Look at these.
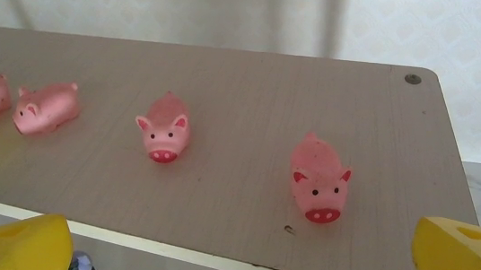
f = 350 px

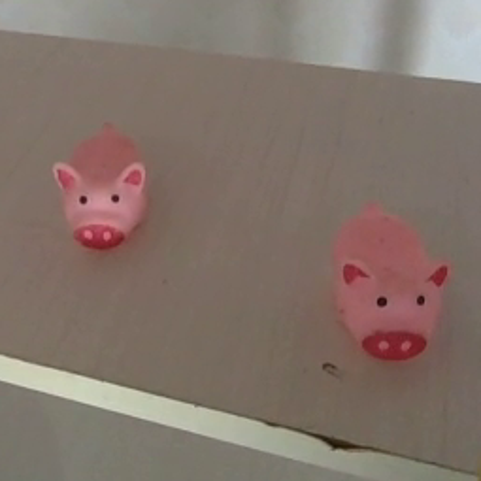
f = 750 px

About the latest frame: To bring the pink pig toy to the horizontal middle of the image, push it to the left.
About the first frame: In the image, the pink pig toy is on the right.
